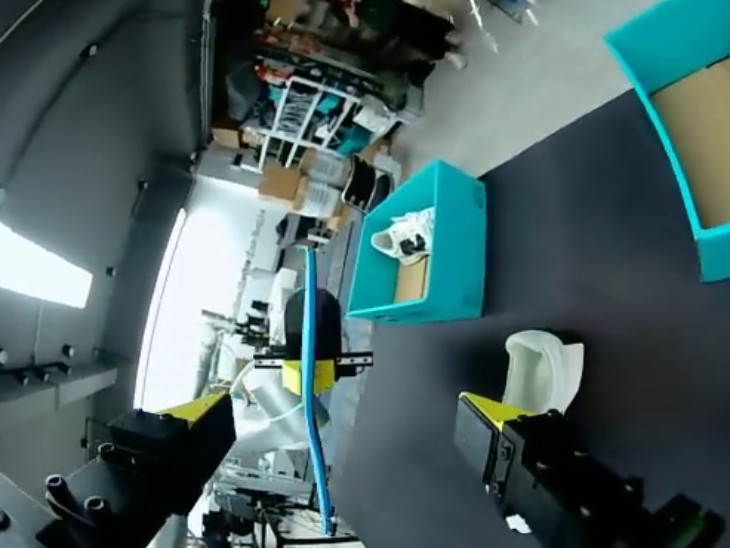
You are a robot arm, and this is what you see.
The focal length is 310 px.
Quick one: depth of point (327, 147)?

About 3.99 m from the camera.

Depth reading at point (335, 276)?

It's 1.56 m away.

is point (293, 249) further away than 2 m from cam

yes

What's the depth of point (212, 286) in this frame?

Depth: 4.30 m.

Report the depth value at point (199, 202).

That's 4.45 m.

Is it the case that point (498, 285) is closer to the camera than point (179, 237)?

yes

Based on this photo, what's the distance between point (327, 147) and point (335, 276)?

About 3.01 m.

